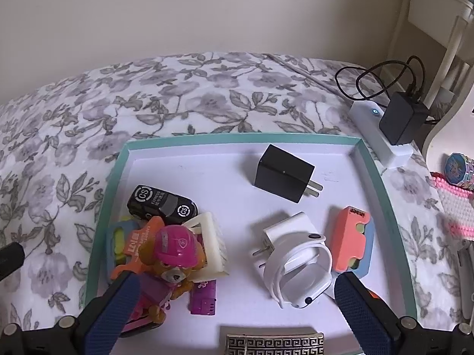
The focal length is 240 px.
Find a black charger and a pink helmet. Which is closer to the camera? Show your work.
Black charger: at (283, 175), depth ~ 21.0 cm
Pink helmet: at (174, 242), depth ~ 14.3 cm
Comparison: 14.3 < 21.0
Closer: pink helmet
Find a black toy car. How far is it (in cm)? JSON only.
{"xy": [147, 202], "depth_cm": 20.5}
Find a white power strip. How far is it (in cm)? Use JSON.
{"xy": [365, 113], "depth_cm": 28.1}
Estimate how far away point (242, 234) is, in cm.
21.8
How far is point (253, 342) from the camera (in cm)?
15.5
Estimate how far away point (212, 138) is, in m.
0.251
